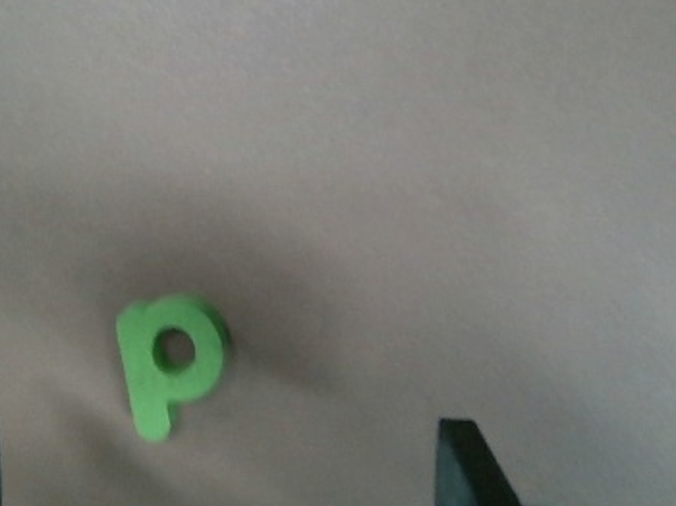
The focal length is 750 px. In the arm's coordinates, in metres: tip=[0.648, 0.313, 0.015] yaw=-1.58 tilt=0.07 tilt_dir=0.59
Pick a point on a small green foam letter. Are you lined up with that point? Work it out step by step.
Small green foam letter: at (163, 383)
Going straight down, the gripper lands at: (232, 403)
Error right in the picture ≈ -0.016 m
Error up in the picture ≈ 0.008 m
Picture right, in the arm's axes = (cos(yaw), sin(yaw)) = (cos(-1.58), sin(-1.58)) = (-0.009, -1.000)
Picture up, in the arm's axes = (-sin(yaw), cos(yaw)) = (1.000, -0.009)
Move = error right × picture right + error up × picture up = -0.016 × (-0.009, -1.000) + 0.008 × (1.000, -0.009) = (0.008, 0.016) m
Goal = tip + move = (0.648, 0.313) + (0.008, 0.016) = (0.656, 0.329) m
Distance to move = √(0.008² + 0.016²) = 0.018 m
Lined up (within 0.02 m)? 0.018 < 0.02, so yes
